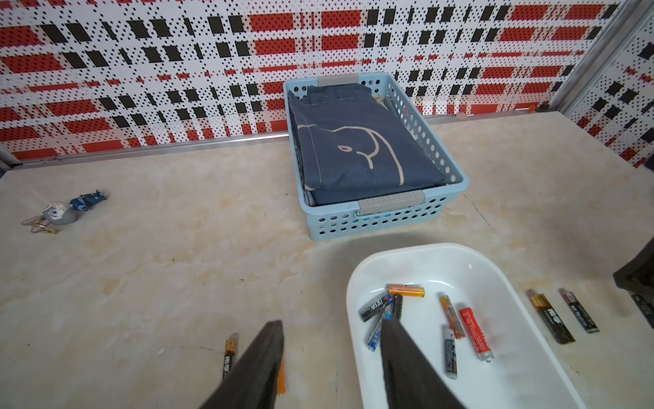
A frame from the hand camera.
[request] What is the two-direction offset between the gripper axis and the grey battery @ [448, 334], in inches?
[reply] 5.2 inches to the right and 5.9 inches down.
[request] How much lateral travel brings the tool tip in line with the orange battery @ [409, 291], in inches?
[reply] 3.7 inches to the right.
[request] How far should the end effector advance along its axis to be level with the grey battery @ [448, 334], in inches?
[reply] 4.1 inches.
[request] sideways move needed to align with the pale-tipped battery @ [385, 300], in inches?
[reply] 2.5 inches to the right.
